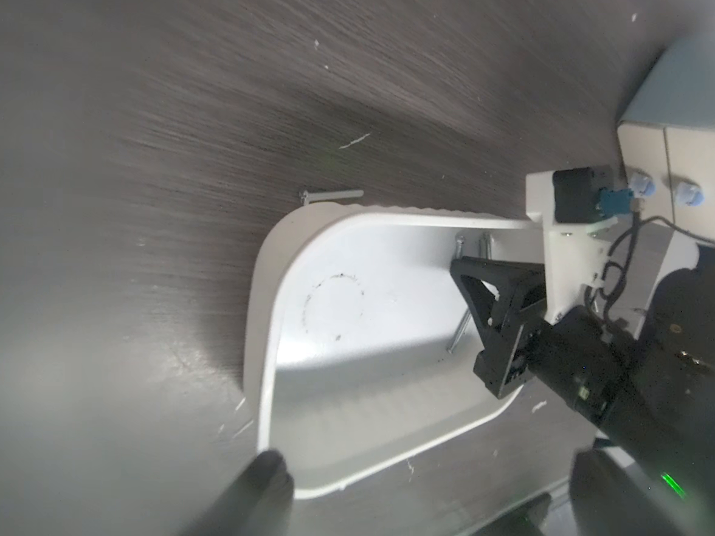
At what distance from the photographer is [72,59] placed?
180 millimetres

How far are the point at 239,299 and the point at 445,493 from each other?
13.47 inches

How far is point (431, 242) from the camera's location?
31.8 cm

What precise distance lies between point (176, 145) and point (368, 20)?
0.411ft

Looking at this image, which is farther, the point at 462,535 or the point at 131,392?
the point at 462,535

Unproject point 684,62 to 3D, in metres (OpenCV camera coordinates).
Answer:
(0.365, -0.215, 0.398)

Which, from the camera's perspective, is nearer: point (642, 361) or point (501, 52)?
point (642, 361)

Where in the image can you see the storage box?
(265,338)

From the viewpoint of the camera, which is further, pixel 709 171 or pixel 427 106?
pixel 709 171

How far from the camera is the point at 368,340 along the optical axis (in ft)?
1.036

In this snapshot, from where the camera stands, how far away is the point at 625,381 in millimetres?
212

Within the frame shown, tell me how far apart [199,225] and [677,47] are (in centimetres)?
54.4

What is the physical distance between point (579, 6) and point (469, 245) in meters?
0.218

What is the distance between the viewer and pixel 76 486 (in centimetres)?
23.9

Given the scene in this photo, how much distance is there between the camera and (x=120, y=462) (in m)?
0.248

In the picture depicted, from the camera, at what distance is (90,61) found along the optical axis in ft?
0.600

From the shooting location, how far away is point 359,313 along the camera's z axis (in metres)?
0.303

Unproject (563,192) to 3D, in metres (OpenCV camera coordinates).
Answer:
(0.121, -0.042, 0.222)
